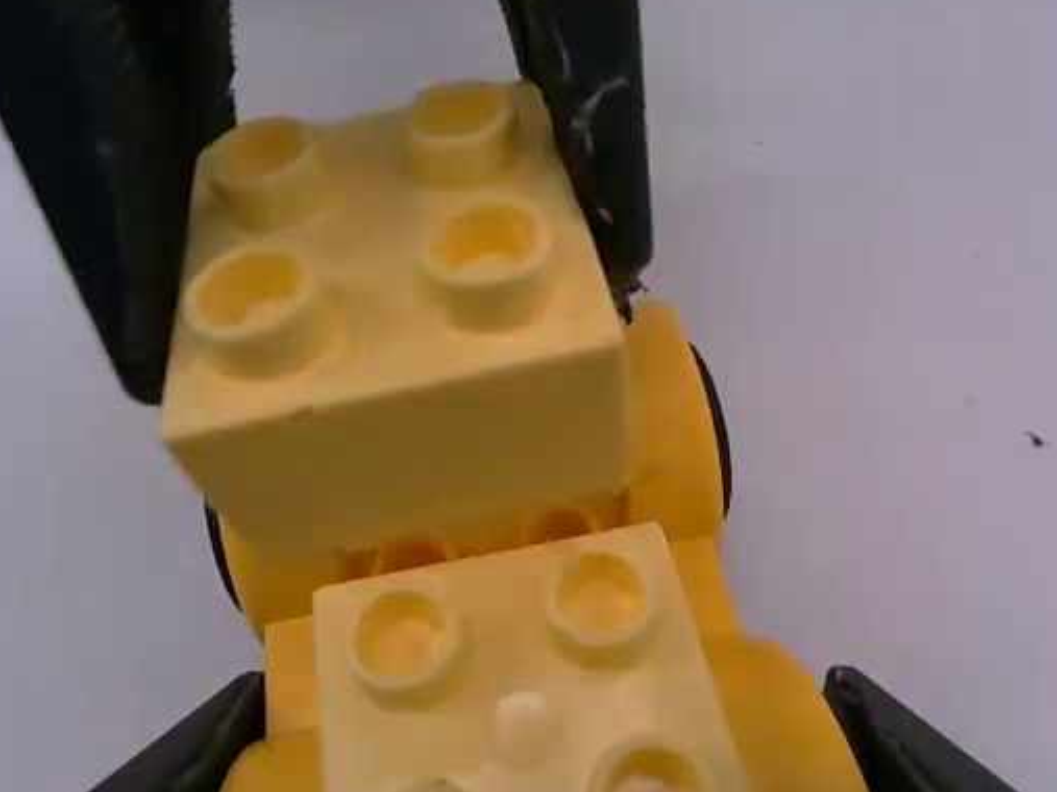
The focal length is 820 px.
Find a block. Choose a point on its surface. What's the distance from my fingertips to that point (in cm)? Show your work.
Where the fingertips would meet: pixel (554, 717), depth ≈ 9.5 cm
Block: pixel (530, 751), depth ≈ 6.3 cm
Forward = object depth − fingertip depth = 6.3 − 9.5 = -3.2 cm
Right of the fingertips ≈ -0.2 cm
Down from the fingertips ≈ -0.9 cm
Distance = √(forward² + right² + down²) = √((-3.2)² + (-0.2)² + (-0.9)²) = 3.3 cm
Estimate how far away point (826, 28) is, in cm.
20.1
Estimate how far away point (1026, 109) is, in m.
0.178
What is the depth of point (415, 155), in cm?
6.7
